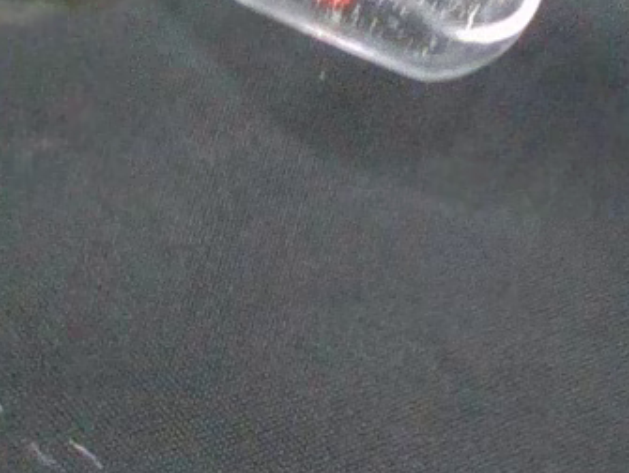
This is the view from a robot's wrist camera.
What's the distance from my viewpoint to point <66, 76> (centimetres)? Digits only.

19.1

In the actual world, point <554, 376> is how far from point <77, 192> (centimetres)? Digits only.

8.0

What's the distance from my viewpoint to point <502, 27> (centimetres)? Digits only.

19.6

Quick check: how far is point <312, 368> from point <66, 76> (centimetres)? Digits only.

6.3

